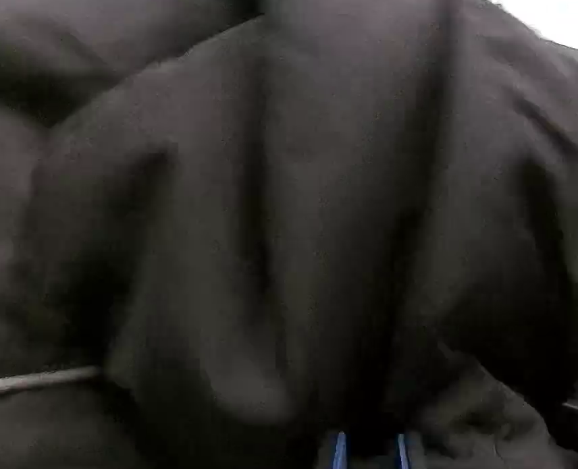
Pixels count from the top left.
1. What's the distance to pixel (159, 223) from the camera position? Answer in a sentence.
I'd estimate 0.100 m.
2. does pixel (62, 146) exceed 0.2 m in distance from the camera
Nope
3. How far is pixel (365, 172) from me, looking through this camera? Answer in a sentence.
It's roughly 0.098 m from the lens.
